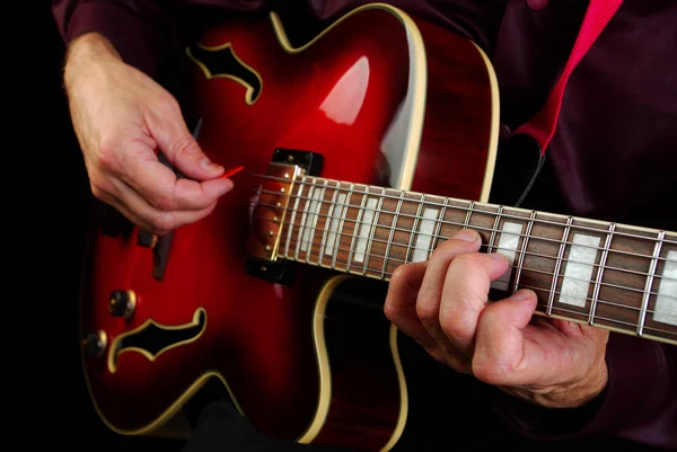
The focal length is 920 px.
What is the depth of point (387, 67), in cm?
73.2
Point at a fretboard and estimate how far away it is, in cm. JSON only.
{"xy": [526, 237], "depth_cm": 56.8}
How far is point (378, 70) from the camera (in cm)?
73.5
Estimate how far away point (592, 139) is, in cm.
74.6
